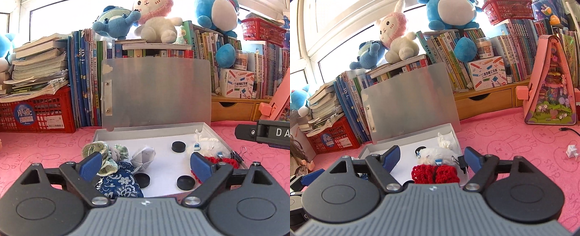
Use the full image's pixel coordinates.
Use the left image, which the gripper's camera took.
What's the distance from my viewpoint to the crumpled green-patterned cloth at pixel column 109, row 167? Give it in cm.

25.2

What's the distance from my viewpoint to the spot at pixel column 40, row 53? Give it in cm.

34.6

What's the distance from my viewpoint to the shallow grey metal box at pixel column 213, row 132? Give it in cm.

37.3

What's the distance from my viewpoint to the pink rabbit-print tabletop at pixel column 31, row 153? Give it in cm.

33.0

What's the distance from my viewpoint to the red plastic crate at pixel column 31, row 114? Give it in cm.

41.7

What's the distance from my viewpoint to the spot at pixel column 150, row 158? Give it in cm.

28.9

